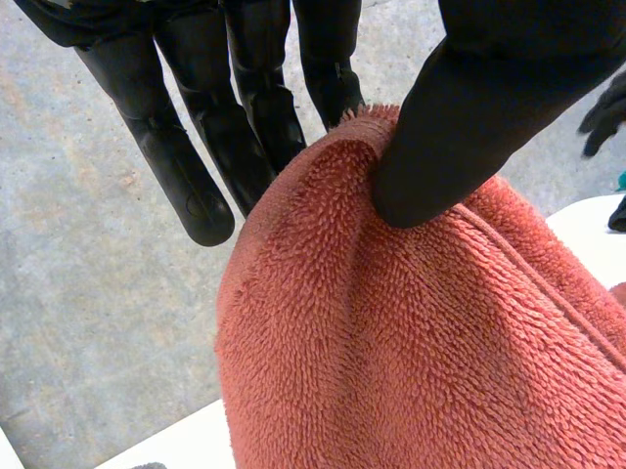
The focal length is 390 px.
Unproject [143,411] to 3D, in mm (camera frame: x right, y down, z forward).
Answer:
(-288, 295, 644)

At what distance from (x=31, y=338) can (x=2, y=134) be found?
1.053ft

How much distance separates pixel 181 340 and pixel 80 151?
1.158 feet

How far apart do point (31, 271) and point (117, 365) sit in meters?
0.203

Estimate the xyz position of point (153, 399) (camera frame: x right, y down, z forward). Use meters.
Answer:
(-0.273, 0.275, 0.648)

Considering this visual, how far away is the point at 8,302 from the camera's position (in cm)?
59.1

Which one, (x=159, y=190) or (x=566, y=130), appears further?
(x=566, y=130)

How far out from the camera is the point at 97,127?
0.623 metres

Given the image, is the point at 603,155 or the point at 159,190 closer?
the point at 159,190

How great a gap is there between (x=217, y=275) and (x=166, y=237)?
0.351 ft

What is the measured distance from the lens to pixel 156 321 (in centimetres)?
65.0

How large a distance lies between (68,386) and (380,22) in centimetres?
86.8

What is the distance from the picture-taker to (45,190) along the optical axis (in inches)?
23.75

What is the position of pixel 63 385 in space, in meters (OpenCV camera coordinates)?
(-0.403, 0.238, 0.611)

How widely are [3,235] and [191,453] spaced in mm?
438

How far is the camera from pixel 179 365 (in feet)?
2.166

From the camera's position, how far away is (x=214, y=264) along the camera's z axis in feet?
2.219

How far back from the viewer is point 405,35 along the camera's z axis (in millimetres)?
779

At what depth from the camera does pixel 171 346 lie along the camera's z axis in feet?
2.154

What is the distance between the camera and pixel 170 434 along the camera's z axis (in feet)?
2.046
